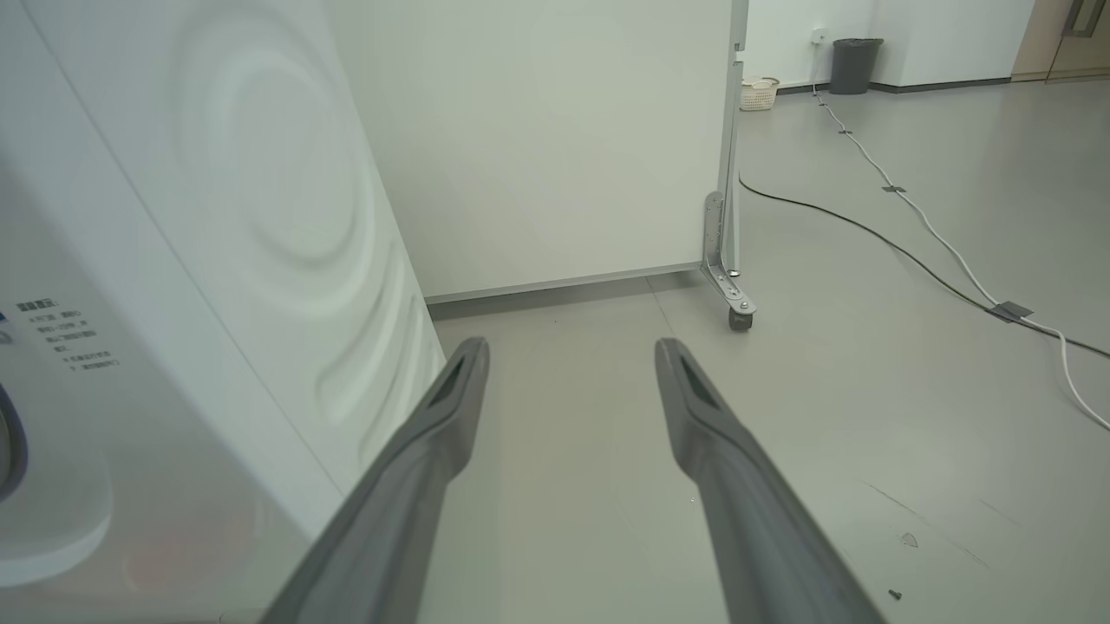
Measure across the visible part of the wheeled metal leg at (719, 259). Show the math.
Real size: about 26.7 cm
Opposite edges: (705, 208), (740, 330)
Size in pixels = sqrt((740 - 705)^2 + (330 - 208)^2) = 127 px
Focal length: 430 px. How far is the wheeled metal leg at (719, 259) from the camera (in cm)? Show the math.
Depth = focal length * real size / size in pixels = 430 * 26.7 / 127 = 90.4 cm
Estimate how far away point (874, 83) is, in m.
2.636
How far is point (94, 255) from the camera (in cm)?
19.5
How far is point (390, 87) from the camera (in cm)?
70.5
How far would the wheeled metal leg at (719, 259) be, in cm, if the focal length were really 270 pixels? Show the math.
Depth = focal length * real size / size in pixels = 270 * 26.7 / 127 = 56.8 cm
